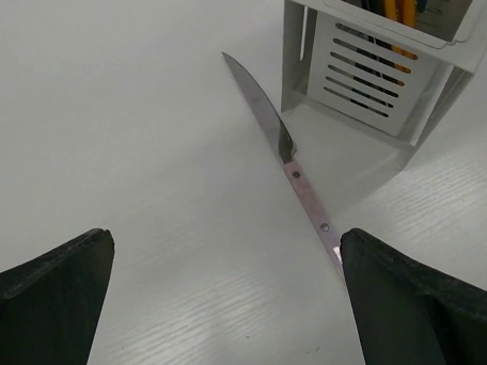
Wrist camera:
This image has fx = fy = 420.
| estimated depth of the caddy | 26.3cm |
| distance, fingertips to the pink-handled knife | 18.1cm |
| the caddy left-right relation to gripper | Right |
